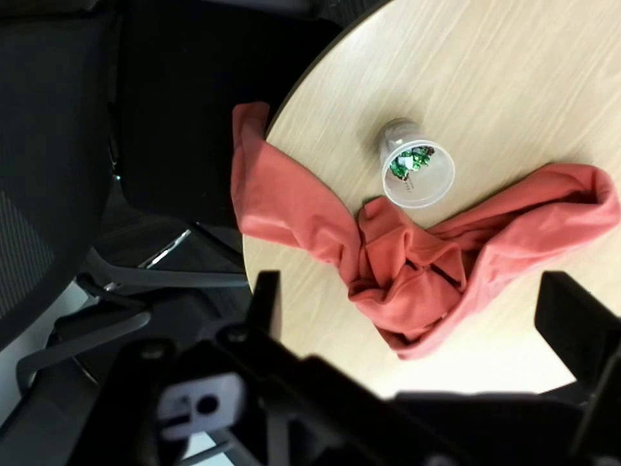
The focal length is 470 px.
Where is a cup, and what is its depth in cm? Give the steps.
Location: (428, 184)
Edge pixels: (413, 121), (421, 208)
Size in the image = √((421 - 413)² + (208 - 121)²) = 87 px
Physical size ≈ 12.0 cm
Distance from the camera = focal length × physical size / size in the image = 470 × 12.0 / 87 = 64.8 cm
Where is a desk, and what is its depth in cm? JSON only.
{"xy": [535, 97], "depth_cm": 67.7}
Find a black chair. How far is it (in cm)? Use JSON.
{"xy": [31, 169], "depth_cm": 65.9}
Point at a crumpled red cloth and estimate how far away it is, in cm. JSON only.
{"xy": [392, 288], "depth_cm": 71.4}
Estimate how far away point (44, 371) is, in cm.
110.3
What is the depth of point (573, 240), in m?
0.71
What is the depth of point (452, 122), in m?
0.69
